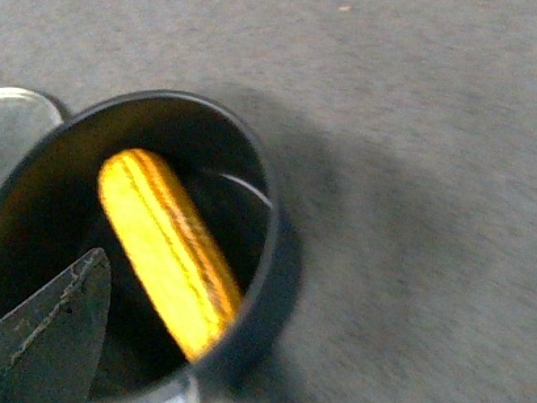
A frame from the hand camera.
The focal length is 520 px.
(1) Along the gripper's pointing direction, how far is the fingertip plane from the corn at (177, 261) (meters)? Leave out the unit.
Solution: 0.140
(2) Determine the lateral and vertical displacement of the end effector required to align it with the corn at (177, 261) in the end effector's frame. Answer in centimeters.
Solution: left 6.5, down 13.0
